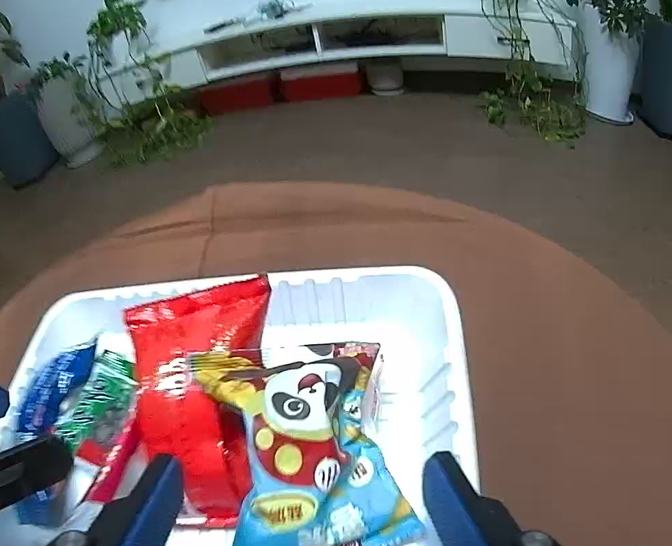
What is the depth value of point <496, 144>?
Roughly 54.0 inches.
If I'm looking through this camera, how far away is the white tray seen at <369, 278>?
About 9.5 inches.
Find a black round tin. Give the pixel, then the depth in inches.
I'd need a view that shows the black round tin, and this one doesn't.
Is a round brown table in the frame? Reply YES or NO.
YES
